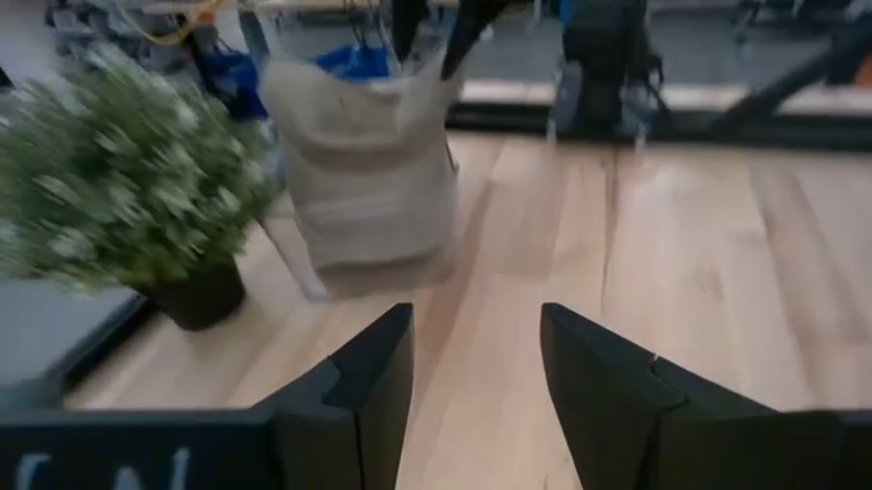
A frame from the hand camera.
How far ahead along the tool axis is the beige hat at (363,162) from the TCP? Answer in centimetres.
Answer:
About 27.4 centimetres.
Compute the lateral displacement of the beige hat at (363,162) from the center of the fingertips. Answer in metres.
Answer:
0.075 metres to the left.
